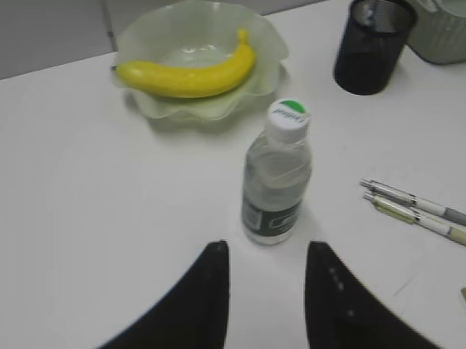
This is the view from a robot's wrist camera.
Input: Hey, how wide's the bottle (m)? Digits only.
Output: 0.054
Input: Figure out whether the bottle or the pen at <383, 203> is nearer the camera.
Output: bottle
